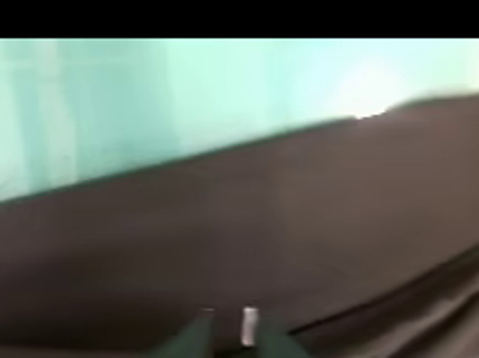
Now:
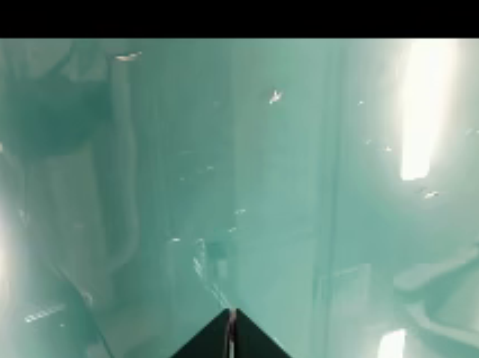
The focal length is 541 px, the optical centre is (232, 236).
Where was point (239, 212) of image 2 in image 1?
out of view
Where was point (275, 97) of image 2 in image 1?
out of view
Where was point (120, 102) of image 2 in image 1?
out of view
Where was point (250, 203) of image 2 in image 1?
out of view
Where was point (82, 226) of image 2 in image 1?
out of view
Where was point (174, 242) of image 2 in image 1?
out of view
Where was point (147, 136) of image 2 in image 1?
out of view
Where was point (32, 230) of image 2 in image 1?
out of view
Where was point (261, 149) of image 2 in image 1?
out of view
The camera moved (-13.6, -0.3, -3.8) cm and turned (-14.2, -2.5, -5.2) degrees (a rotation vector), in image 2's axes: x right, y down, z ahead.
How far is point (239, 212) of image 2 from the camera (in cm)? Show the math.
In image 1: out of view, so can't triangulate
Estimated depth ≈ 31.2 cm
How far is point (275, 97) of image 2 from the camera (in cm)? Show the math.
In image 1: out of view, so can't triangulate
Estimated depth ≈ 29.1 cm
